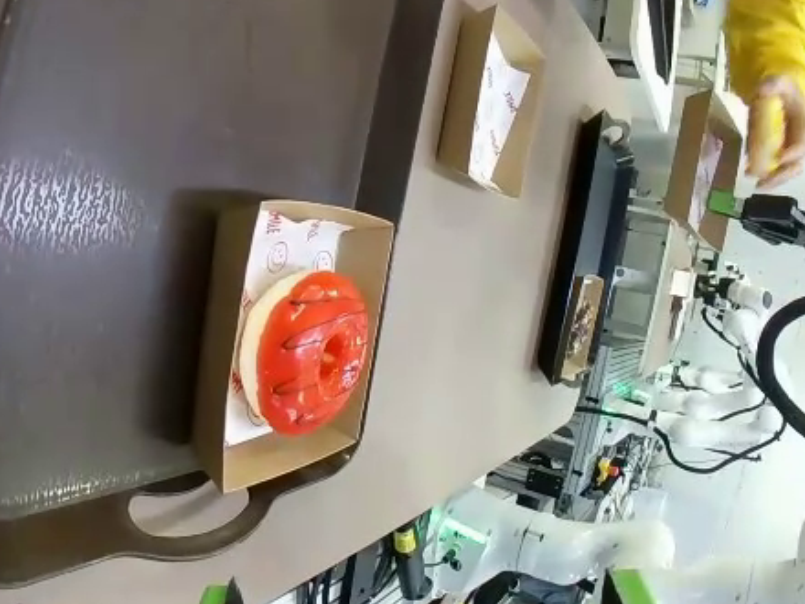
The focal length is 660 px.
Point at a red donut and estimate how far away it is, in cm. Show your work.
Pixel: (304, 332)
Edges: (302, 273), (302, 432)
Size in the image = 432 - 273 = 159 px
Physical size ≈ 8.9 cm
Distance = focal length · physical size / size in the image = 660 · 8.9 / 159 = 36.9 cm
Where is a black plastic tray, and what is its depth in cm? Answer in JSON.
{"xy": [178, 74], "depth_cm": 26.4}
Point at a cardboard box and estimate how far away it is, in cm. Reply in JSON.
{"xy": [707, 156], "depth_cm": 60.5}
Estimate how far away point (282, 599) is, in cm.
73.9
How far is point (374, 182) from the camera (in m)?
0.41
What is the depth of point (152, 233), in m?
0.28
